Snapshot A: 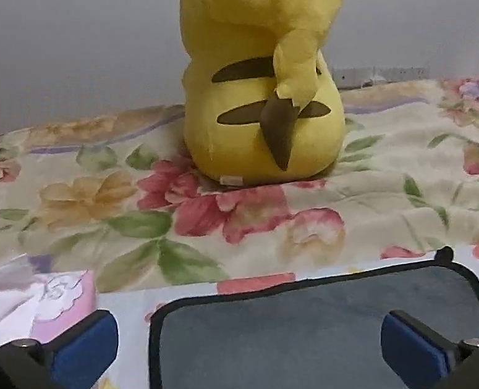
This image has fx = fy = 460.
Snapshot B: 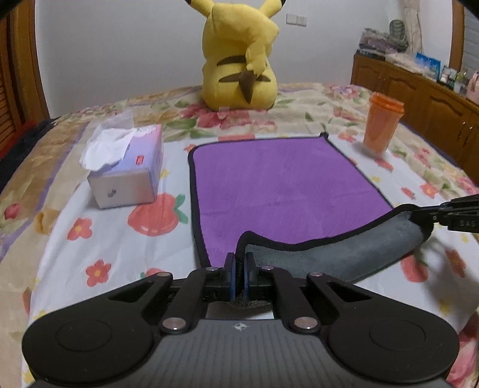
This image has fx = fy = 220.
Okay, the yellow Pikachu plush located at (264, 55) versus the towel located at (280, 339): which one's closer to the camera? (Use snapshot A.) the towel
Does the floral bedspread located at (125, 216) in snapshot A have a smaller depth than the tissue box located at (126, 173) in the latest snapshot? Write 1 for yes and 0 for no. 0
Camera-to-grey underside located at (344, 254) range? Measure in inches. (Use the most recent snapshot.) approximately 8.1 in
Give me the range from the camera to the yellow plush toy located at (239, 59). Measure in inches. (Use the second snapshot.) approximately 20.9 in
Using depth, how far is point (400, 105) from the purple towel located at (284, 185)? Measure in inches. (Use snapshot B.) approximately 12.5 in
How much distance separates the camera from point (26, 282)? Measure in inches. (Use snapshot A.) approximately 13.2 in
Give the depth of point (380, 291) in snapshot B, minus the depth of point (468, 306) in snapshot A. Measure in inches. -7.0 in
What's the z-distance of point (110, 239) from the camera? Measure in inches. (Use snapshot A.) approximately 21.5 in
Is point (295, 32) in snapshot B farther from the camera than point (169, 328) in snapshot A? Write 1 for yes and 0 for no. 1
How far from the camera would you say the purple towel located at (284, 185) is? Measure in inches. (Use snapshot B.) approximately 12.6 in
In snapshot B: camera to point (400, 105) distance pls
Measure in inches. approximately 13.2 in
